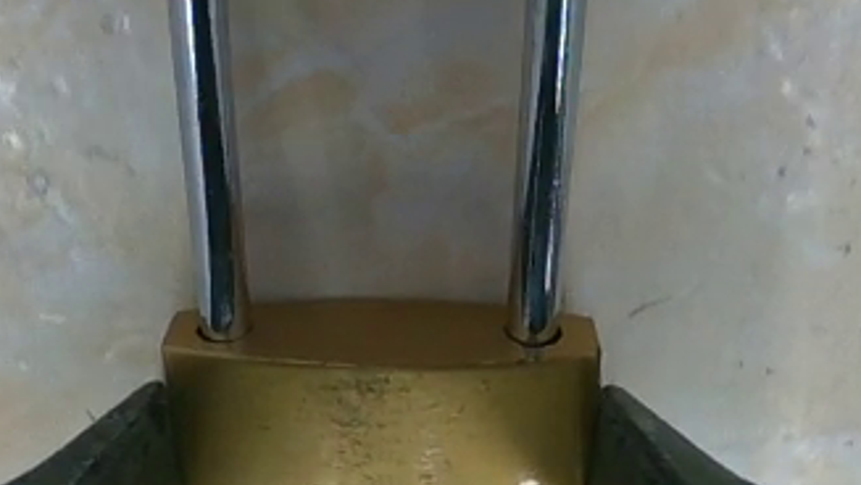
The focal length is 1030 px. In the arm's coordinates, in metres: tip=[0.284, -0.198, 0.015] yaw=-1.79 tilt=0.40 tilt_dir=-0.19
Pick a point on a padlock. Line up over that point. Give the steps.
Padlock: pixel (385, 452)
Where the gripper would land: (386, 416)
Error right in the image ≈ -0.001 m
Error up in the image ≈ 0.003 m
Image right, in the arm's axes = (cos(yaw), sin(yaw)) = (cos(-1.79), sin(-1.79)) = (-0.217, -0.976)
Image up, in the arm's axes = (-sin(yaw), cos(yaw)) = (0.976, -0.217)
Move = error right * image right + error up * image up = -0.001 * (-0.217, -0.976) + 0.003 * (0.976, -0.217) = (0.003, 0.000) m
Goal = tip + move = (0.284, -0.198) + (0.003, 0.000) = (0.287, -0.198) m
Length of the move = sqrt(0.003^2 + 0.000^2) = 0.003 m
Lined up already (within 0.02 m)? 0.003 < 0.02, so yes
